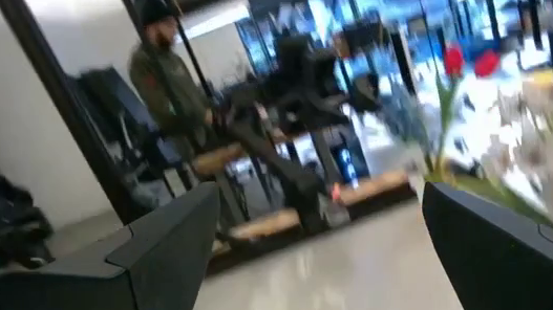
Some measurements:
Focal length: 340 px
Prompt: The person seen at (168, 56) is how far from the camera?
Response: 208 centimeters.

Prompt: How far from the camera would you say the point at (230, 182) is?
Response: 189 centimeters.

Prompt: Could you tell me how far apart the person seen at (168, 56) and the point at (99, 253) really are?
Response: 220 centimeters.

Prompt: From where the camera sits, does the point at (385, 289) lie nearer than the point at (298, 281)?
Response: Yes.

Prompt: What's the depth of the point at (331, 162) in this frame?
Response: 184 centimeters.

Prompt: What distance separates the point at (409, 0) from the camera?
Response: 458 centimeters.

Prompt: Tell me how far it is between the point at (385, 289) and the point at (201, 46).
Response: 450 centimeters.

Prompt: If you measured from the camera, would the point at (201, 46) or the point at (99, 253) be closer?
Response: The point at (99, 253).

